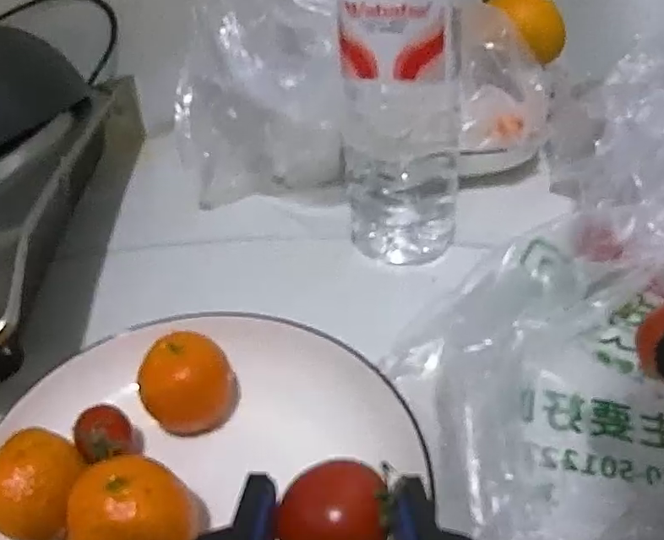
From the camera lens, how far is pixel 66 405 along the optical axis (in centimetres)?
19.8

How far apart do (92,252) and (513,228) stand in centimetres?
29.7

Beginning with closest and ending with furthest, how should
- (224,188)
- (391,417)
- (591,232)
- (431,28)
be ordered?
1. (391,417)
2. (431,28)
3. (591,232)
4. (224,188)

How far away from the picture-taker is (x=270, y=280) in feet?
0.99

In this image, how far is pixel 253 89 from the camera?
0.32m

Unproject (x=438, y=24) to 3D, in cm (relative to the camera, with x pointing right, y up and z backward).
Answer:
(5.0, 12.1, -22.7)

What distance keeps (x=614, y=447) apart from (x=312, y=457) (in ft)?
0.42

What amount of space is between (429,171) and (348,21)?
92 mm

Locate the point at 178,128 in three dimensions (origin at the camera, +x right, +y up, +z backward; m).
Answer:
(-0.105, 0.101, -0.343)

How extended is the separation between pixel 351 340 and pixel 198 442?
92mm

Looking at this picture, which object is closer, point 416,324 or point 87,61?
point 416,324

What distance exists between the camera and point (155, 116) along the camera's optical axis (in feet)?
1.88

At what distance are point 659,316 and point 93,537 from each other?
0.19m

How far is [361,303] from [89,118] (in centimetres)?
26.6

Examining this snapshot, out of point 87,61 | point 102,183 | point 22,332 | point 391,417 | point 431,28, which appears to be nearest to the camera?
point 391,417

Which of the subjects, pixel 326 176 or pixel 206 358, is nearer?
pixel 206 358

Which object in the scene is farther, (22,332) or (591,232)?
(22,332)

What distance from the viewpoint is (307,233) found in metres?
0.34

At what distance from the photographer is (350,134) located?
276mm

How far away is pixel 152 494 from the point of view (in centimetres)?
13.7

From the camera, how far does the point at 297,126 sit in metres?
0.34

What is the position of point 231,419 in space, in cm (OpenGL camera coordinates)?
(-4.2, -6.1, -20.6)

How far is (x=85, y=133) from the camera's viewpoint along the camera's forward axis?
1.111 ft
